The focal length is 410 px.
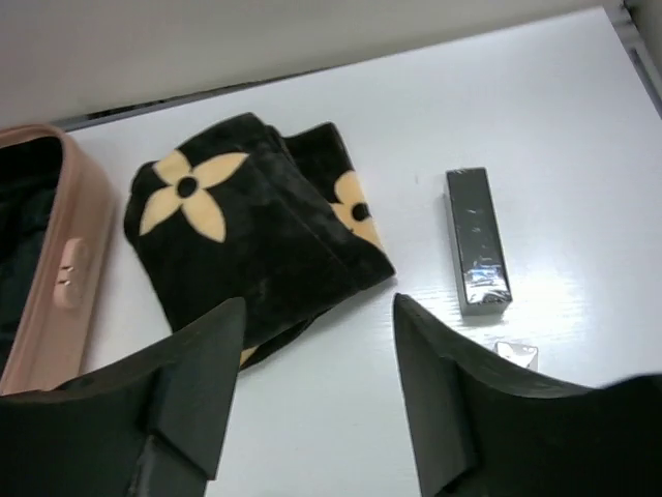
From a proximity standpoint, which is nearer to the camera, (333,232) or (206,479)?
(206,479)

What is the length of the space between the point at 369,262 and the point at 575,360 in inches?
8.19

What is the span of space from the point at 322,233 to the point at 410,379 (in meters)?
0.311

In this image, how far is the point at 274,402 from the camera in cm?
41.5

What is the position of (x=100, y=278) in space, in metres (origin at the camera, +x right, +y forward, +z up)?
(-0.299, 0.523, -0.034)

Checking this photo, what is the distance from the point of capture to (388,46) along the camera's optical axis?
57.4 centimetres

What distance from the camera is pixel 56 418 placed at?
0.048m

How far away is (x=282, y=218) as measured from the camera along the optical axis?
0.430m

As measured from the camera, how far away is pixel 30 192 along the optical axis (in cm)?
56.8

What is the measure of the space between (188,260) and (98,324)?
17.7 cm

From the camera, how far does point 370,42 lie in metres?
0.568

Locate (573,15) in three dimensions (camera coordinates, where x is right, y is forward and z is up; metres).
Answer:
(0.313, 0.526, 0.308)

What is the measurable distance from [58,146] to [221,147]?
22.5 centimetres

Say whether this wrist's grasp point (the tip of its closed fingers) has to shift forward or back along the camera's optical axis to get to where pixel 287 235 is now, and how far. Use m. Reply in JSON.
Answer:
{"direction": "forward", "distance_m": 0.271}

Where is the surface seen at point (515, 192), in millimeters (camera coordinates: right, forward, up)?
(200, 445, 65)

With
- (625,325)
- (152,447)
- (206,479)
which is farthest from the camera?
(625,325)

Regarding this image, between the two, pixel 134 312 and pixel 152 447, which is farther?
pixel 134 312

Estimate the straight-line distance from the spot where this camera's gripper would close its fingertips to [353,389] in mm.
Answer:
280

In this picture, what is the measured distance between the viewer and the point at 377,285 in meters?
0.439

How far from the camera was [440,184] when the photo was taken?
0.470m

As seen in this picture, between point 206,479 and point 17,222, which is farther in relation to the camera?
point 17,222

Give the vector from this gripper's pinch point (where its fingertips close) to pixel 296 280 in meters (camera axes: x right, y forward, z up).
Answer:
(-0.031, 0.252, -0.009)

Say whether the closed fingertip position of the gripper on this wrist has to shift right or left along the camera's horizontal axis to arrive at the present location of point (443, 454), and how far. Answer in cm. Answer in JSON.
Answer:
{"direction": "right", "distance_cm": 2.8}

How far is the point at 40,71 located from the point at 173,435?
2.286 ft

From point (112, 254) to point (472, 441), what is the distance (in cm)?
56.6

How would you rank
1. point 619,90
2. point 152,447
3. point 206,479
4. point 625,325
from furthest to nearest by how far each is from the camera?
point 619,90, point 625,325, point 206,479, point 152,447

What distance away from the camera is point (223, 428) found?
0.118 m
